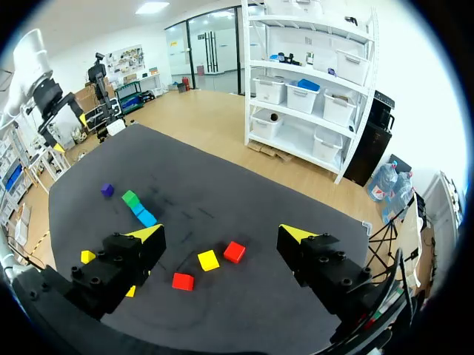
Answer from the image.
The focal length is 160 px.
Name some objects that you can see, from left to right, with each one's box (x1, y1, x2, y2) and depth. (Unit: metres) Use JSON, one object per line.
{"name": "purple cube", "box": [101, 183, 114, 197], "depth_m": 0.386}
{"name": "green cube", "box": [121, 190, 140, 209], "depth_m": 0.324}
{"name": "blue cube", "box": [131, 203, 144, 217], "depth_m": 0.334}
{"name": "blue cube", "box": [137, 209, 157, 228], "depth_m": 0.316}
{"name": "red cube", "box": [172, 273, 194, 291], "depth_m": 0.217}
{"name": "yellow cube", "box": [198, 250, 219, 271], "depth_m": 0.250}
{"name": "red cube", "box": [224, 241, 246, 263], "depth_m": 0.259}
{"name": "white storage shelf", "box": [249, 124, 341, 174], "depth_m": 1.564}
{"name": "white storage shelf", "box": [250, 99, 356, 139], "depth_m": 1.114}
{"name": "white plastic bin", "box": [252, 109, 283, 140], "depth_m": 1.534}
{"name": "white plastic bin", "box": [253, 76, 286, 104], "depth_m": 1.221}
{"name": "white plastic bin", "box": [286, 83, 319, 114], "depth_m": 1.109}
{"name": "white plastic bin", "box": [313, 126, 343, 162], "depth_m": 1.176}
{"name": "white plastic bin", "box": [323, 89, 356, 127], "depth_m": 0.953}

